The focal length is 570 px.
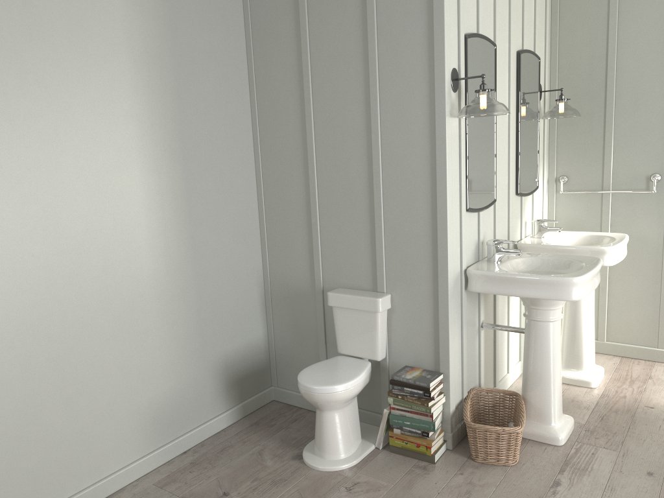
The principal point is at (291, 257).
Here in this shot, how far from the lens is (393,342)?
9.84ft

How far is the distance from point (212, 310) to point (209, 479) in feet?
2.87

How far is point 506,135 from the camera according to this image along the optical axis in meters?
3.28

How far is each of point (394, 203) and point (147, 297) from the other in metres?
1.30

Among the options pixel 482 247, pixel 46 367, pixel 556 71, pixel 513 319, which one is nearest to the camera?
pixel 46 367

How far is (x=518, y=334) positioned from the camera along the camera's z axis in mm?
3699

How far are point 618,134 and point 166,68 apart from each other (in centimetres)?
289

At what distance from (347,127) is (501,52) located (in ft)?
3.26

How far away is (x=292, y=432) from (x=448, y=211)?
1482 millimetres

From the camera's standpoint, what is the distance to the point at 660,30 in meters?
3.49

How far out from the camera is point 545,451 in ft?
9.26

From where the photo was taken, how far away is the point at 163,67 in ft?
9.16

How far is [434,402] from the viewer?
9.05ft

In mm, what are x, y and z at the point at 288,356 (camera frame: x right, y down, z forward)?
(-23, 597, 3480)

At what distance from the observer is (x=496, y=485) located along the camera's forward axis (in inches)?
101

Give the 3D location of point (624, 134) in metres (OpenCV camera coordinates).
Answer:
(2.15, -0.80, 3.71)

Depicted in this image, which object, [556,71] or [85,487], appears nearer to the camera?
[85,487]

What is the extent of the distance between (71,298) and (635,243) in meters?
3.49

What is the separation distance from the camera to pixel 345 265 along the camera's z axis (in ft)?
10.2

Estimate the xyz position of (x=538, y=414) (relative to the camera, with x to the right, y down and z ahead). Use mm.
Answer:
(1263, 800, 2936)

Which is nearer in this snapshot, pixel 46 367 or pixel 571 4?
pixel 46 367

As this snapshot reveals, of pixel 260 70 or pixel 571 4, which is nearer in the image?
pixel 260 70

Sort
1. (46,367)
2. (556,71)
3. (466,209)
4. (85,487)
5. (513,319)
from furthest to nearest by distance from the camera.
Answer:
(556,71) → (513,319) → (466,209) → (85,487) → (46,367)
